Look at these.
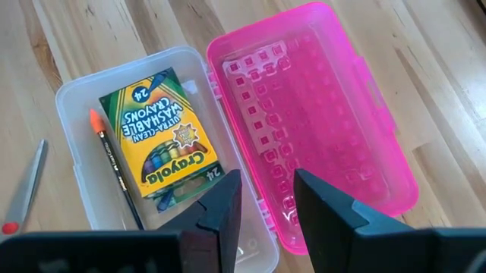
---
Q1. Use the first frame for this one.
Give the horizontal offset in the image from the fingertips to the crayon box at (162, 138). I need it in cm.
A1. left 8.5 centimetres

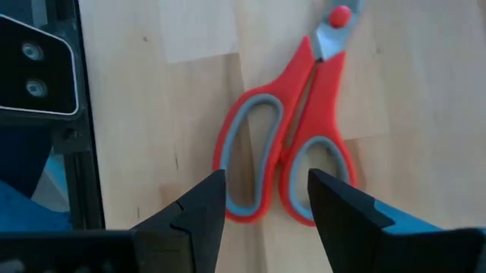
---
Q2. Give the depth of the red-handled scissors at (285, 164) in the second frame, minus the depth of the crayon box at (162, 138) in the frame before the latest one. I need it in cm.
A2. -8.7 centimetres

